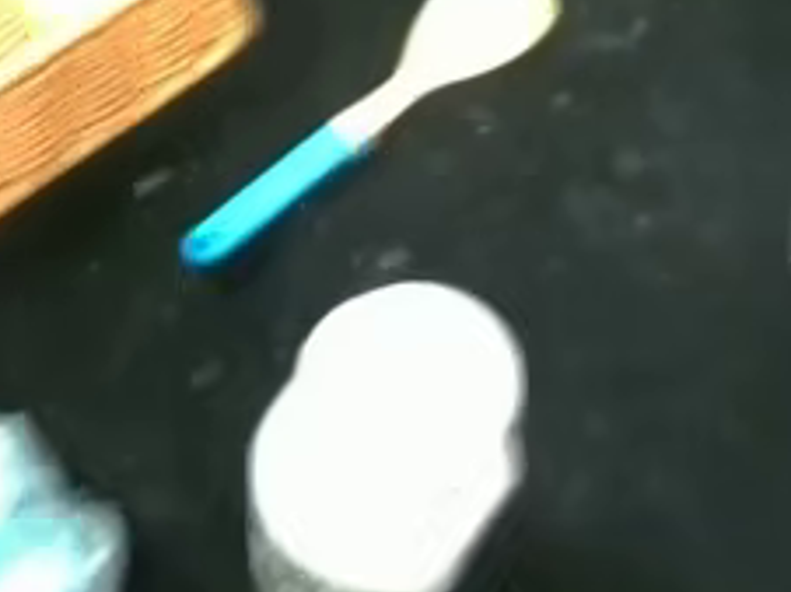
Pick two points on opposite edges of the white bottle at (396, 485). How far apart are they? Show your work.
Real size ~ 5.4 cm
Opposite edges: (264, 410), (483, 535)
Size in the image = sqrt((483 - 264)**2 + (535 - 410)**2) = 252 px
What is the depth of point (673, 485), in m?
0.359
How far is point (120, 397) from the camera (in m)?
0.368
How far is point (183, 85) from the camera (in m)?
0.431
